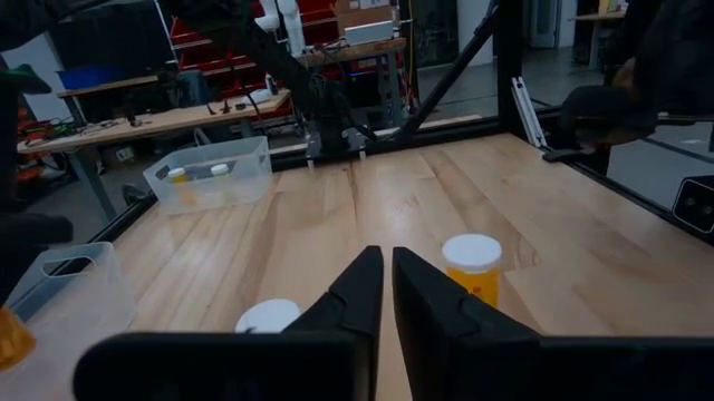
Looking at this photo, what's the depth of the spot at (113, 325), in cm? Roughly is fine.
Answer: Its depth is about 36 cm.
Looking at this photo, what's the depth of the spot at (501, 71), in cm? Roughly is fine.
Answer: Its depth is about 70 cm.
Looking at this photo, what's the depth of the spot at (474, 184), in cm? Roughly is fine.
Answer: Its depth is about 55 cm.
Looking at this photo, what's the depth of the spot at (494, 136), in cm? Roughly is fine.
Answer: Its depth is about 73 cm.
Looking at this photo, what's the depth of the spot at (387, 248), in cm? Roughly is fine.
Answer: Its depth is about 43 cm.
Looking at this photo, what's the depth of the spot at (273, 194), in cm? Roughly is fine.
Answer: Its depth is about 64 cm.
